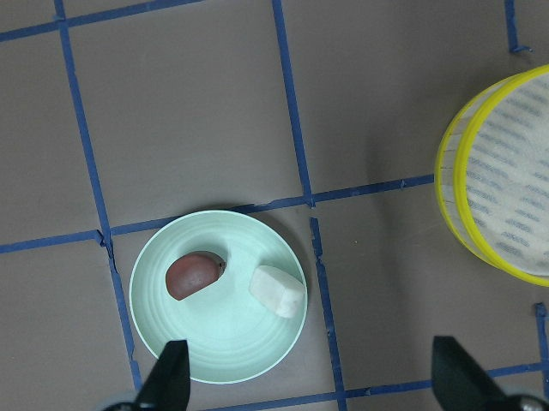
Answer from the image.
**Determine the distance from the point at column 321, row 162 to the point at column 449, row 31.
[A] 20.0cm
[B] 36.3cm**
A

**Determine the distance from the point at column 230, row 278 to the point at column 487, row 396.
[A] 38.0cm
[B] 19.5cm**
A

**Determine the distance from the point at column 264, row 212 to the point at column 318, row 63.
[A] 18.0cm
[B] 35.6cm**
A

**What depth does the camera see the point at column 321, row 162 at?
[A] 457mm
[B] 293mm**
A

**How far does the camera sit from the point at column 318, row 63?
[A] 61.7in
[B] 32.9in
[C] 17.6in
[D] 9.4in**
C

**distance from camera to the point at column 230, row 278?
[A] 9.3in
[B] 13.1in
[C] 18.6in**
C

